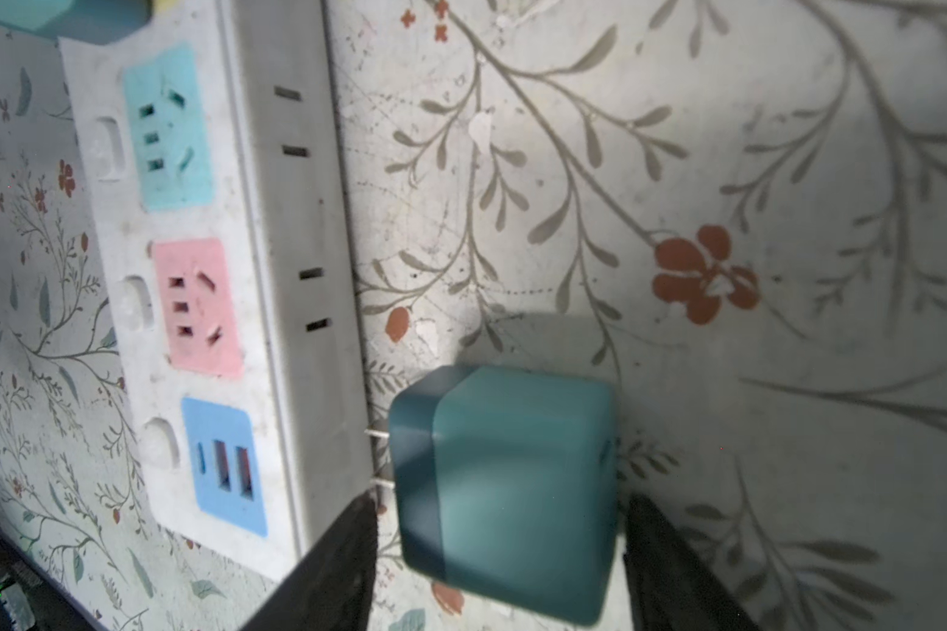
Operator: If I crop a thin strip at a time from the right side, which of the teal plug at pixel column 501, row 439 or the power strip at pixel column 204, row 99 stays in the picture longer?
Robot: the power strip
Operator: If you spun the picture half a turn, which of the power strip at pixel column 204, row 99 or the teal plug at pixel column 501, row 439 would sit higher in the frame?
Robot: the teal plug
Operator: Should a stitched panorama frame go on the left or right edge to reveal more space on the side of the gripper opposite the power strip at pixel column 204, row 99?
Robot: right
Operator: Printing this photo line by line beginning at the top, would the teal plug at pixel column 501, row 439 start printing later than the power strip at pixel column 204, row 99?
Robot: yes
